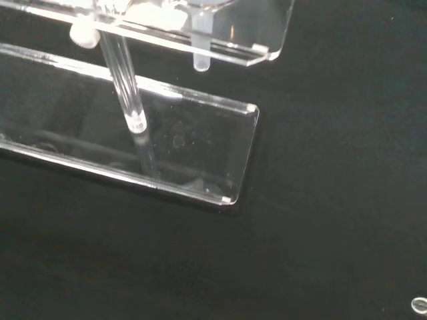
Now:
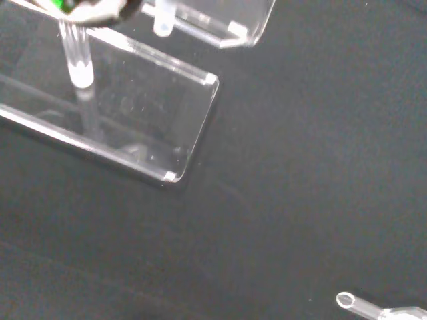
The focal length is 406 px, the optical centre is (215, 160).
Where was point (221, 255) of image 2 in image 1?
[285, 271]
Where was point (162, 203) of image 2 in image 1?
[221, 228]
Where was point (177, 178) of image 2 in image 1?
[232, 202]
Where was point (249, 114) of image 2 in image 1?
[292, 135]
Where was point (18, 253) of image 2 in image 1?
[98, 287]
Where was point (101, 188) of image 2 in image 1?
[165, 220]
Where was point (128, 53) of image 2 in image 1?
[174, 98]
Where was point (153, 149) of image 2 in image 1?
[207, 181]
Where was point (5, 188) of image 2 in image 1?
[82, 230]
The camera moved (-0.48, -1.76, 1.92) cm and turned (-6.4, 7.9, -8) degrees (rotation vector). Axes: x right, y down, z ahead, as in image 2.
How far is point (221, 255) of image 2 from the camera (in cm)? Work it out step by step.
Match in image 1: (285, 271)
Lens distortion: small
With the camera's turn undone = (285, 271) rotated by (6.4, -7.9, 8) degrees = (215, 227)
Parallax in y = 227 - 255 = -28 px
Pixels from centre = 227 - 160 = 67 px
Depth = (focal length * move down - pixels from centre * move ahead) / parallax = (406 * (-1.76) - 67 * 1.92) / (-28) = (-714.56 - 128.64) / (-28) = -843.2 / (-28) = 30.1 cm
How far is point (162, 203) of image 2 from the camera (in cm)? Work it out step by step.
Match in image 1: (221, 228)
Lens distortion: small
With the camera's turn undone = (221, 228) rotated by (6.4, -7.9, 8) degrees = (159, 179)
Parallax in y = 179 - 203 = -24 px
Pixels from centre = 179 - 160 = 19 px
Depth = (focal length * move down - pixels from centre * move ahead) / parallax = (406 * (-1.76) - 19 * 1.92) / (-24) = (-714.56 - 36.48) / (-24) = -751.04 / (-24) = 31.3 cm
